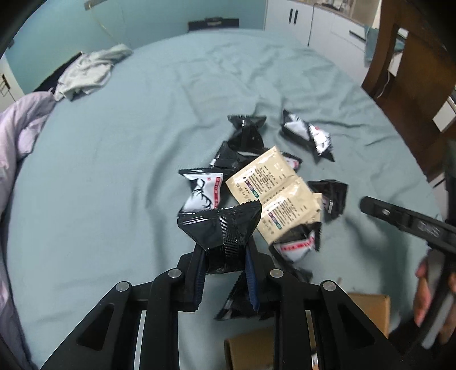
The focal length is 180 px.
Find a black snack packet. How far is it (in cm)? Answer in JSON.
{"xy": [224, 231], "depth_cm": 10.6}
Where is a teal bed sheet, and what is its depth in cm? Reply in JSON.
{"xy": [100, 191], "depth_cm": 21.4}
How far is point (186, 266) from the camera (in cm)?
8.6
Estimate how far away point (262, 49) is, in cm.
41.1
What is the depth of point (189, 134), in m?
0.253
